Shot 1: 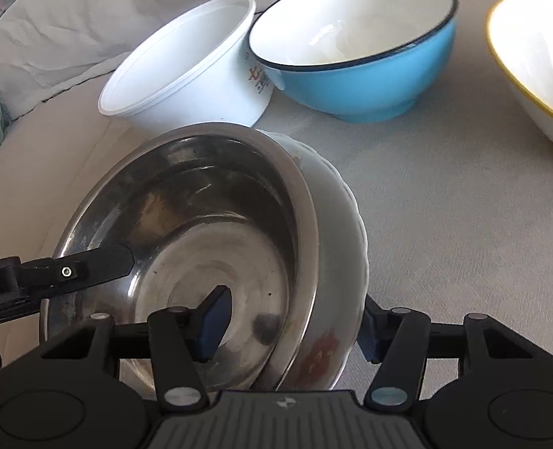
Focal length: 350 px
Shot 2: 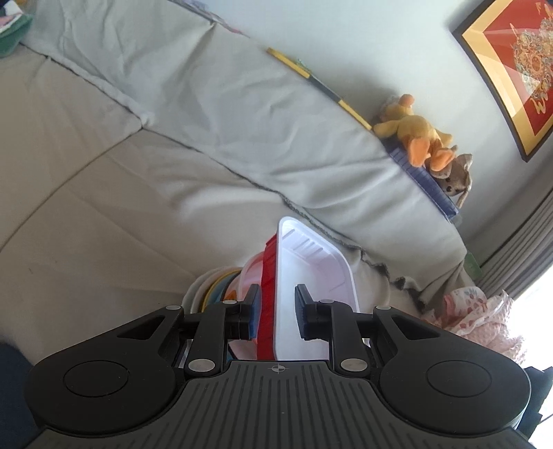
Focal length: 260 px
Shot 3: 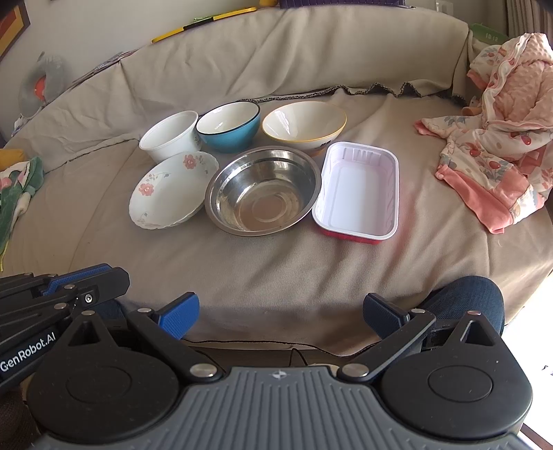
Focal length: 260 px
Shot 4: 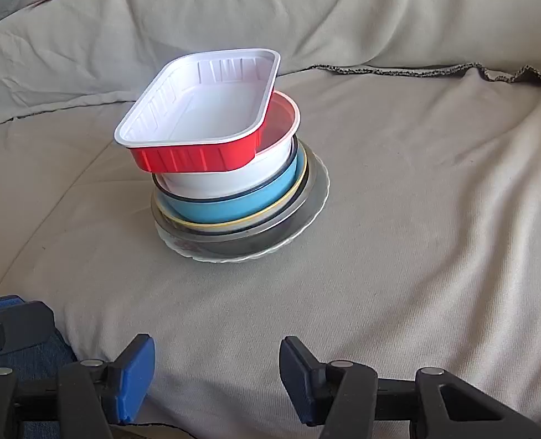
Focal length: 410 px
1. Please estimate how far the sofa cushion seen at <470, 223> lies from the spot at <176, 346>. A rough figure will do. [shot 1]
150 millimeters.
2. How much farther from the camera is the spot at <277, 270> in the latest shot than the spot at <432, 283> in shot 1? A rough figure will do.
242 millimeters.
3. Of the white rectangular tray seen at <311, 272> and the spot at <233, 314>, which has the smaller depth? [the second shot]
The spot at <233, 314>.
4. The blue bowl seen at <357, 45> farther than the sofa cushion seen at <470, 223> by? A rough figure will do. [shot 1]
70 millimeters.
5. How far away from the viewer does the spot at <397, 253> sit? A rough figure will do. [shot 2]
771 millimeters.
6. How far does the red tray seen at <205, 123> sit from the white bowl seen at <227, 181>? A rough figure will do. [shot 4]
68 millimeters.
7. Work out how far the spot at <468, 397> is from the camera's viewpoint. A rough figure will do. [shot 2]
39 millimeters.
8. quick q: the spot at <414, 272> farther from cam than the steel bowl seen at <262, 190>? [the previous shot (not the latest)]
No.
